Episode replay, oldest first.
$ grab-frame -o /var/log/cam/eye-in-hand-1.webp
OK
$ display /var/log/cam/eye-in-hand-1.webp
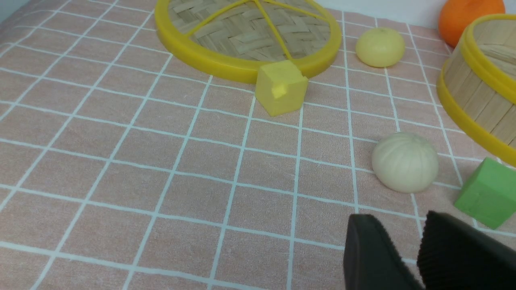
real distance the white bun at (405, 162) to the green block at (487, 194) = 6.9 cm
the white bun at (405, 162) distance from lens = 30.4 cm
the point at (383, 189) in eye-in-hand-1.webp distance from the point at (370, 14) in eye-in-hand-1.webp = 34.6 cm
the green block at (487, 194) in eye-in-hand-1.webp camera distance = 29.8 cm
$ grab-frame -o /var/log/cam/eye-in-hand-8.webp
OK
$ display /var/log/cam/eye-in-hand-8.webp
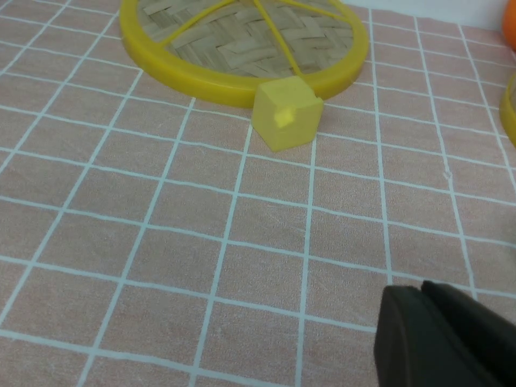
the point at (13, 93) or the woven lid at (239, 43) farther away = The woven lid at (239, 43)
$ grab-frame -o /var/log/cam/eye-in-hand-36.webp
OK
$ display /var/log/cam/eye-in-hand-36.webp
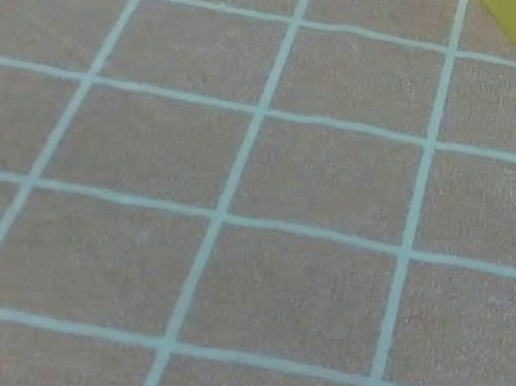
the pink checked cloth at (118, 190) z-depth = 31.0 cm
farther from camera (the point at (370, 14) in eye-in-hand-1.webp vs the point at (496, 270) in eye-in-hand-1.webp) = The point at (370, 14) in eye-in-hand-1.webp
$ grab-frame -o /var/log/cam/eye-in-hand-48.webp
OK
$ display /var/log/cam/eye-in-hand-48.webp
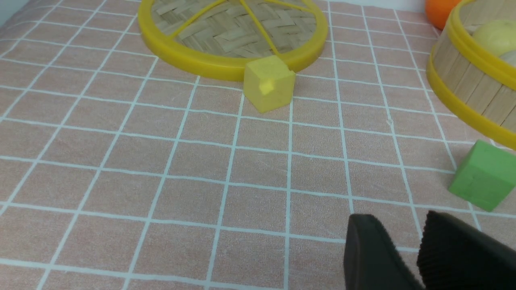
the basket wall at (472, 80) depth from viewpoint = 37.1 cm
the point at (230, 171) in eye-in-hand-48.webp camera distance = 30.9 cm
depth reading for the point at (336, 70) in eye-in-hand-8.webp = 43.0 cm
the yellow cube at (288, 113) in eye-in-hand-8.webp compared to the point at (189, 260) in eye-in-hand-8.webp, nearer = The point at (189, 260) in eye-in-hand-8.webp
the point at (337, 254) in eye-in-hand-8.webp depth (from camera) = 31.3 cm
